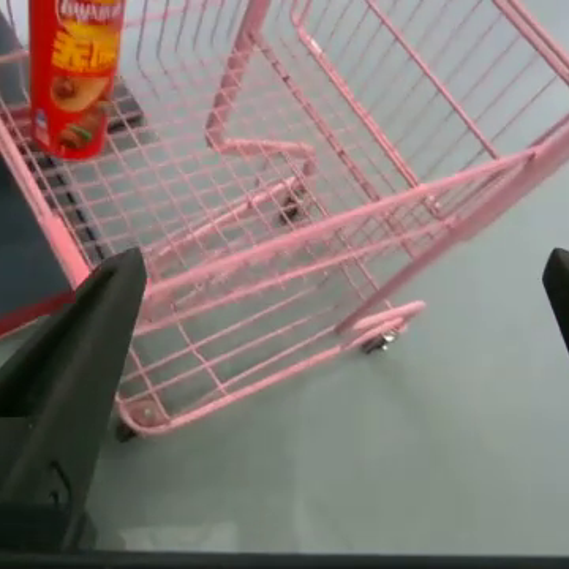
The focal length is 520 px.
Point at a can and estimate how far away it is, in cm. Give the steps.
Location: (76, 71)
Opposite edges: (30, 80), (113, 80)
Size in the image = 113 - 30 = 83 px
Real size ≈ 6.5 cm
Distance = focal length × real size / size in the image = 520 × 6.5 / 83 = 40.7 cm
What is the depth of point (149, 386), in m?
0.937
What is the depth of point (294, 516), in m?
1.005
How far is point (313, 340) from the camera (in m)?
1.077
